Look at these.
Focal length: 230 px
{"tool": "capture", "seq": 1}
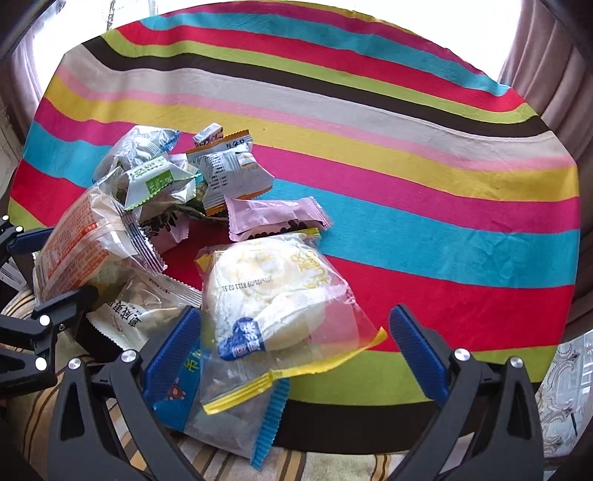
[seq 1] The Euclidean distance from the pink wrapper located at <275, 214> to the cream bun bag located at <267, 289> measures 6 cm.
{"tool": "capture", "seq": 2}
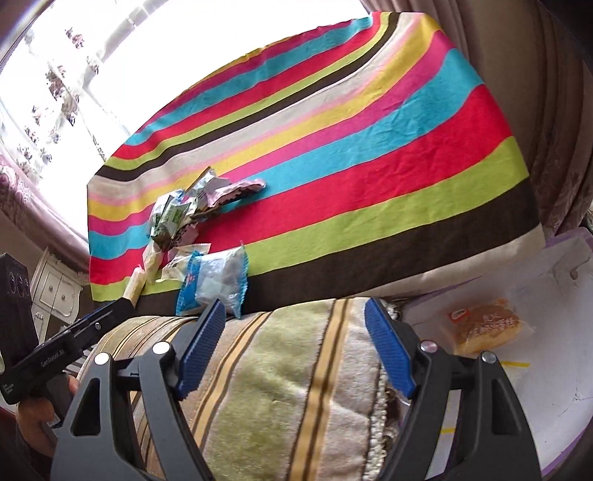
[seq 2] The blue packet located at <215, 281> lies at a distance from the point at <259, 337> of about 8 cm.
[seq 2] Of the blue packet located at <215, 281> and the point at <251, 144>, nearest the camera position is the blue packet located at <215, 281>.
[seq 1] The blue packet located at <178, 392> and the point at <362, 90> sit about 41 cm from each other.
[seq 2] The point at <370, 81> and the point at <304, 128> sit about 14 cm from each other.
